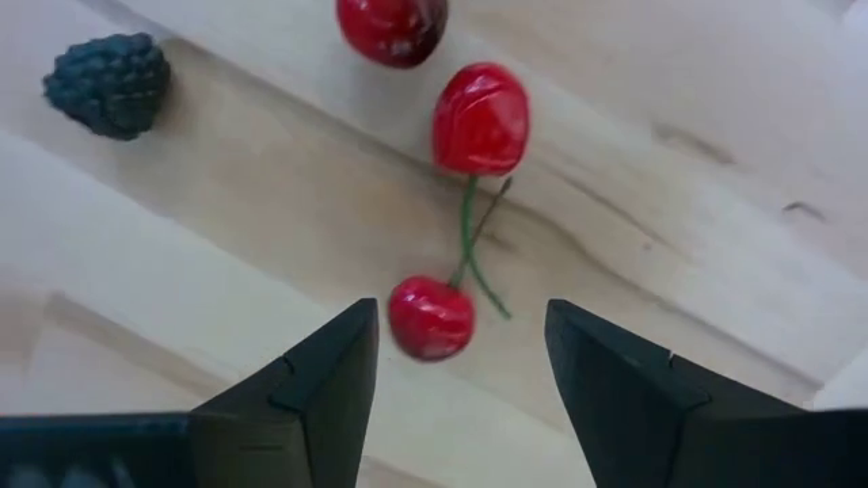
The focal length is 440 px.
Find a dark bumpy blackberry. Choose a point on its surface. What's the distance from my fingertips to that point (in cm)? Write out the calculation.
Where the fingertips would meet: pixel (475, 319), depth ~ 10.9 cm
Dark bumpy blackberry: pixel (110, 83), depth ~ 10.1 cm
Ahead = object depth - fingertip depth = 10.1 - 10.9 = -0.8 cm
Right of the fingertips ~ -8.5 cm
Down from the fingertips ~ -5.6 cm
Straight-line distance = sqrt(ahead**2 + right**2 + down**2) = sqrt((-0.8)**2 + (-8.5)**2 + (-5.6)**2) = 10.2 cm
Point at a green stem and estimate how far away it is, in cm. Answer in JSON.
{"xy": [467, 233], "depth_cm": 12.5}
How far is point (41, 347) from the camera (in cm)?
15.1
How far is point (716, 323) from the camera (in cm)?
13.0
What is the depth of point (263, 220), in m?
0.129
